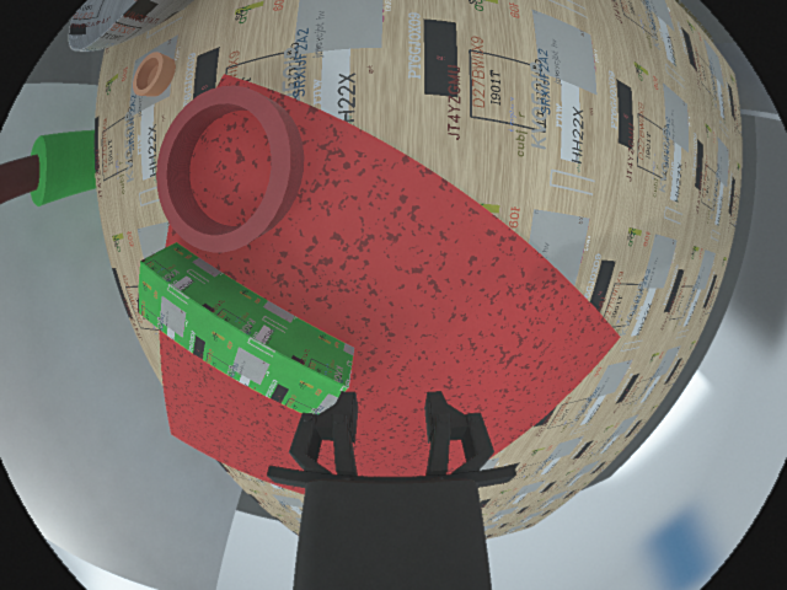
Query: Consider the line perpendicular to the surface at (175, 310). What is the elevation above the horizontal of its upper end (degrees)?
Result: 90 deg
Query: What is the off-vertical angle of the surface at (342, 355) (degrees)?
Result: 0 deg
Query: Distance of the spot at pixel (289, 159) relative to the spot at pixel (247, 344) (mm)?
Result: 106 mm
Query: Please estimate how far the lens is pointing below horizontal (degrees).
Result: 64 deg
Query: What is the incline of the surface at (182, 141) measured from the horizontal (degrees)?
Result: 89 deg
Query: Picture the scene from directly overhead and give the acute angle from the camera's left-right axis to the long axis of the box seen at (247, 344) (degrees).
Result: 34 deg
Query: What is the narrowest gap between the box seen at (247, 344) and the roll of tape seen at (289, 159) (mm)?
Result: 21 mm
